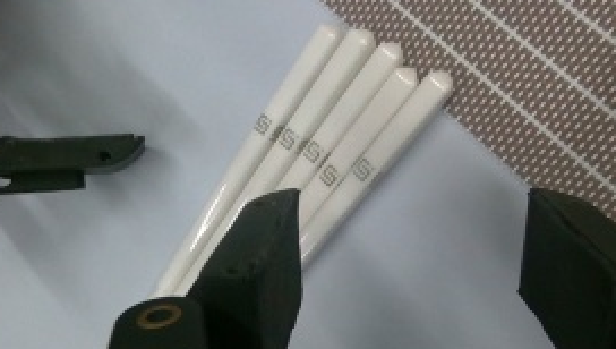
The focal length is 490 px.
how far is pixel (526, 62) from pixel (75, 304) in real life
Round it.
That's roughly 17cm.
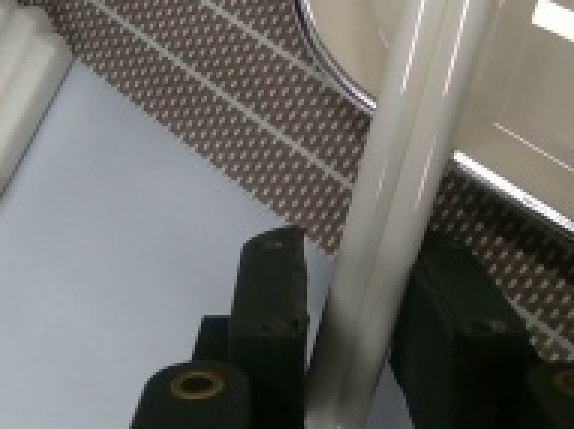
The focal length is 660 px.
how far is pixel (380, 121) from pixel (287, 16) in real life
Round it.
That's roughly 5cm.
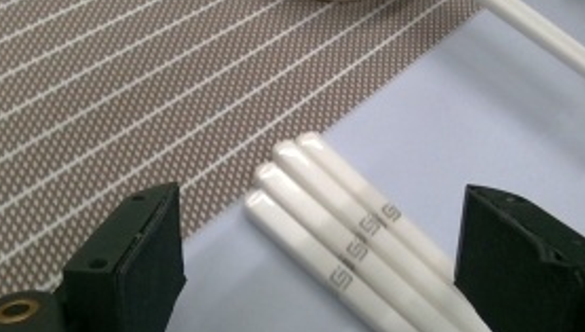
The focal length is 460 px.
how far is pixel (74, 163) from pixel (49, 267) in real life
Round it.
That's roughly 3cm.
